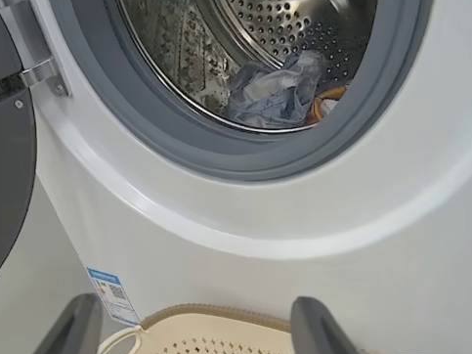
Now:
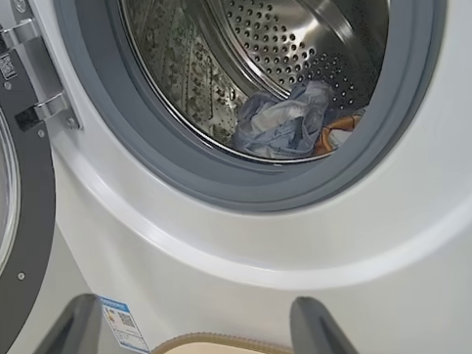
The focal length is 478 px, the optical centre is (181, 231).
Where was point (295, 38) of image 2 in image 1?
[290, 7]
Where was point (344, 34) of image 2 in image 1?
[339, 3]
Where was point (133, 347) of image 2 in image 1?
[123, 319]
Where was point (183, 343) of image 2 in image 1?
[173, 314]
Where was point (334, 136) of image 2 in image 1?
[326, 105]
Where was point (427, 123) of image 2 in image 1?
[416, 89]
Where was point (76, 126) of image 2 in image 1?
[65, 93]
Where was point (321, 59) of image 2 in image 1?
[316, 29]
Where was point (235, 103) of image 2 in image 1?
[228, 73]
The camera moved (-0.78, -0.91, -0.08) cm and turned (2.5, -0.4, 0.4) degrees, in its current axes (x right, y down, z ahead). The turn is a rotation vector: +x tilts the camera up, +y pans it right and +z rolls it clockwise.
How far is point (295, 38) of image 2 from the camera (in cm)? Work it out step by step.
Match in image 1: (290, 7)
Lens distortion: small
With the camera's turn undone = (290, 7) rotated by (-2.5, 0.4, -0.4) degrees = (290, 31)
Shift in y = 31 − 38 = -7 px, too small to triangulate
Depth ≈ 64.4 cm
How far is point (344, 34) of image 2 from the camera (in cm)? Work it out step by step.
Match in image 1: (339, 3)
Lens distortion: small
With the camera's turn undone = (339, 3) rotated by (-2.5, 0.4, -0.4) degrees = (338, 27)
Shift in y = 27 − 34 = -7 px, too small to triangulate
Depth ≈ 61.1 cm
